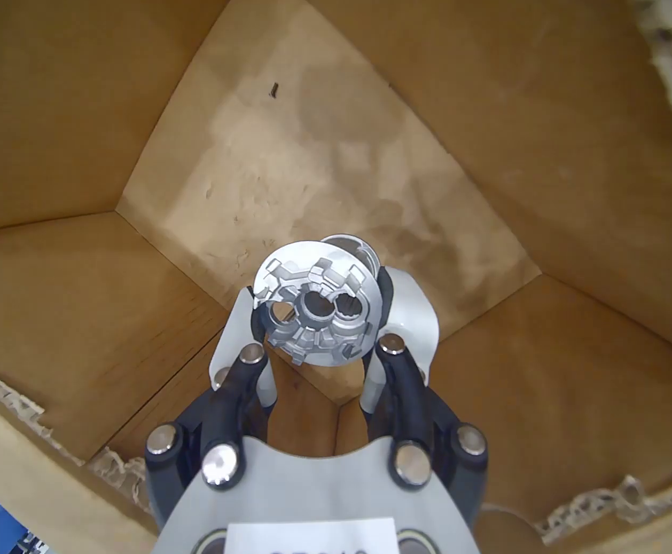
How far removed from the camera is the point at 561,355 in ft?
0.435

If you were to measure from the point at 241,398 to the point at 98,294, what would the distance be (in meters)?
0.151

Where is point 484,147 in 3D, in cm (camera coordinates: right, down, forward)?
(7.8, -6.8, 13.1)

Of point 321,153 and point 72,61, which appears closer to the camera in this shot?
point 72,61

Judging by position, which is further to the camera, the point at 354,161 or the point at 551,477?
the point at 354,161

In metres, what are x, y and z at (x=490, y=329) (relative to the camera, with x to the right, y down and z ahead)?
(0.113, 0.039, 0.189)

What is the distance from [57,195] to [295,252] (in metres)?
0.188

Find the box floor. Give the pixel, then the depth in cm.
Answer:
(315, 155), 18.6 cm

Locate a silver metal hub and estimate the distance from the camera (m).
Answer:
[313,318], 0.111 m

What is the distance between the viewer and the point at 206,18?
0.493 ft

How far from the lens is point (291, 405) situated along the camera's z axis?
0.727 feet

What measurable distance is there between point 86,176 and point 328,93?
0.603 ft

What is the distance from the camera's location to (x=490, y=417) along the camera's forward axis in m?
0.137

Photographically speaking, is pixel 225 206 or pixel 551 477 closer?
pixel 551 477

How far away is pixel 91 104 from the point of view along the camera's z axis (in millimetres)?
136

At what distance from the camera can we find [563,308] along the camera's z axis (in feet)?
0.504

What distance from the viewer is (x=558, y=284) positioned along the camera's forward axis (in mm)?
171

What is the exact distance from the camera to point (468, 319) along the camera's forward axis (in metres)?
0.213

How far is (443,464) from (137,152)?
0.269 m
